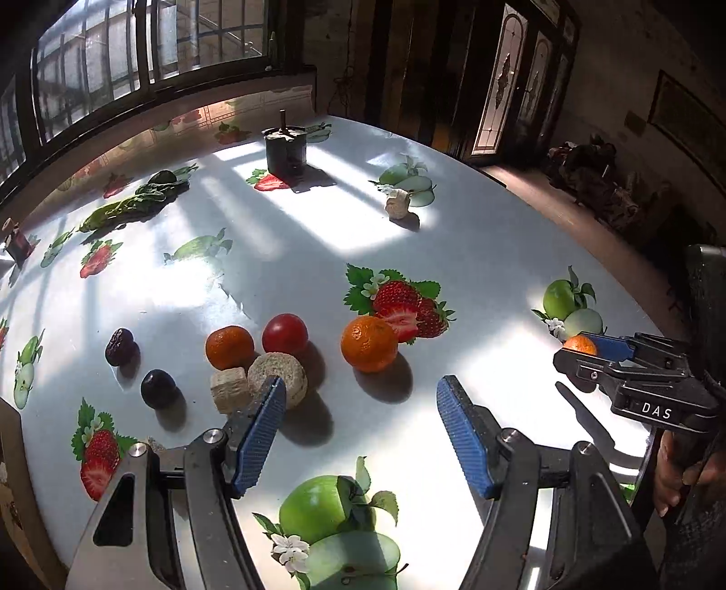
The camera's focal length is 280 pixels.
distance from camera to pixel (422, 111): 1.079 metres.
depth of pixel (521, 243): 0.252 metres.
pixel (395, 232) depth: 0.271 metres.
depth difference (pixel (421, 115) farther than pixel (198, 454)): 1.035 metres.
